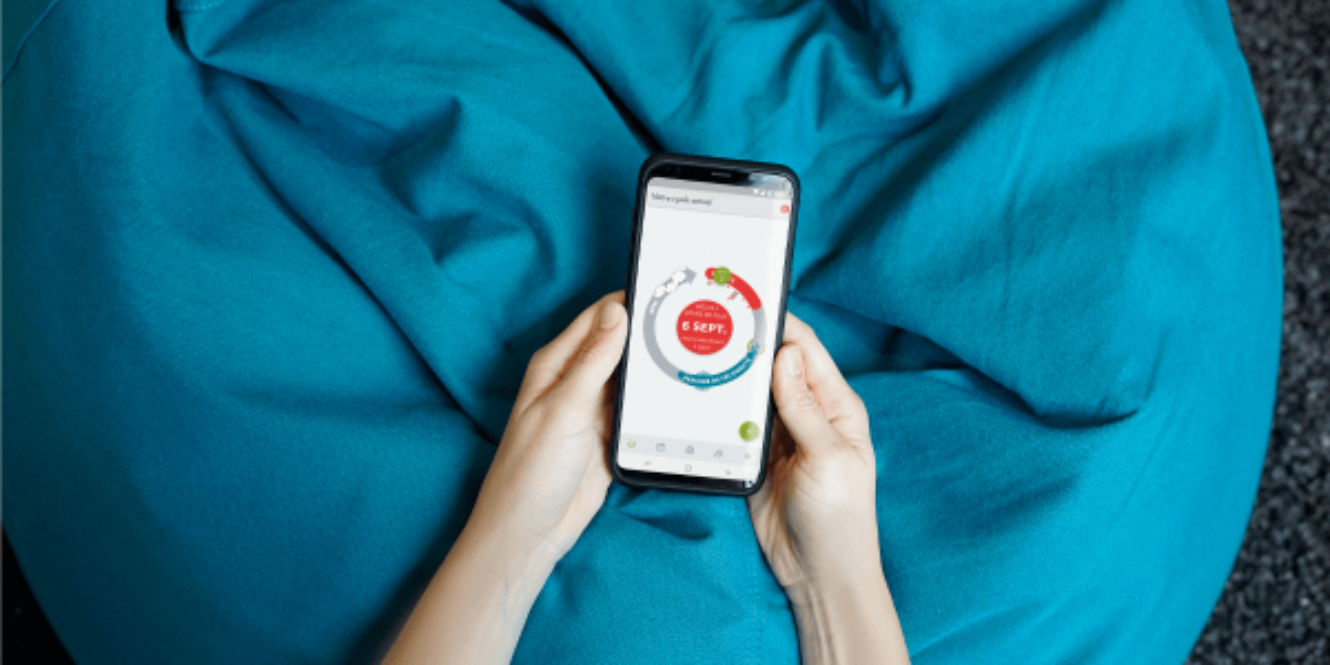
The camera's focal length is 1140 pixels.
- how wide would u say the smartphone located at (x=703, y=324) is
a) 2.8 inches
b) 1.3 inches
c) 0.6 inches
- a) 2.8 inches
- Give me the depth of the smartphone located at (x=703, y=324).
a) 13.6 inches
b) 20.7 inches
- b) 20.7 inches
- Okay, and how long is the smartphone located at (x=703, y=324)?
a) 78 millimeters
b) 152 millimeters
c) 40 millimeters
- b) 152 millimeters
